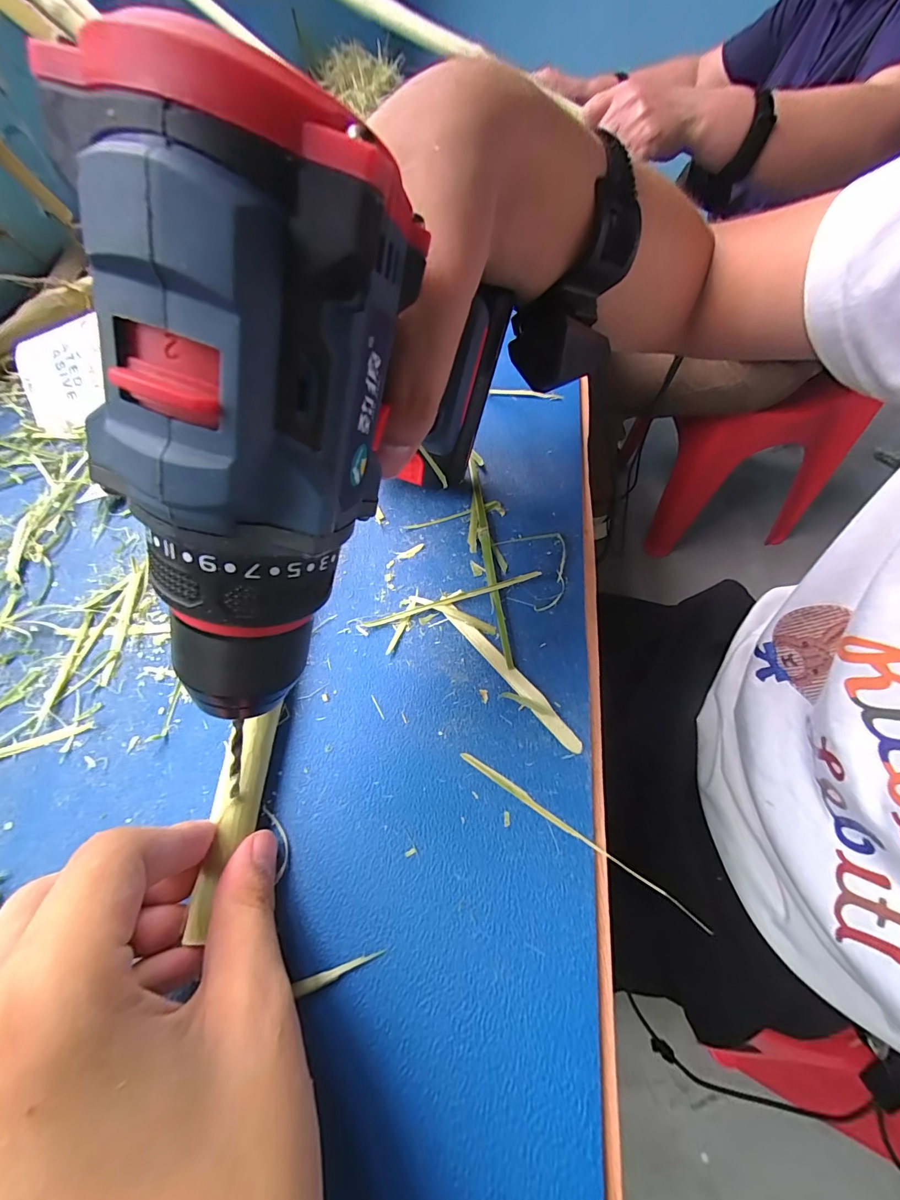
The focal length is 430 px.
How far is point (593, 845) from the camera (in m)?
0.173
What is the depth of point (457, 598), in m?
0.236
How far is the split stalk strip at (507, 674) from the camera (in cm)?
21.8
